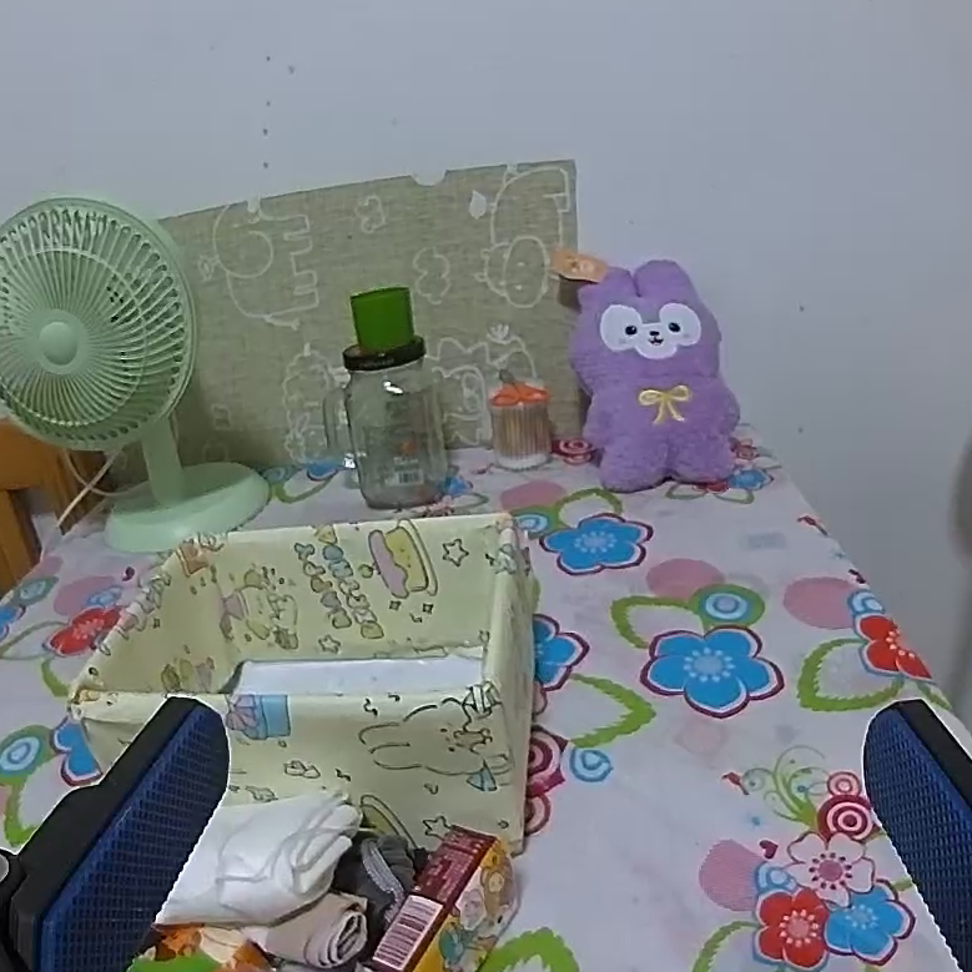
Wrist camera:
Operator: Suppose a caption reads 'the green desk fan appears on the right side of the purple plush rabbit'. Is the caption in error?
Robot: Yes
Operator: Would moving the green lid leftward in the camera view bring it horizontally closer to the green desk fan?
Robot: Yes
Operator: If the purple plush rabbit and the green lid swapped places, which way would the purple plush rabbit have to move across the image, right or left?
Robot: Left
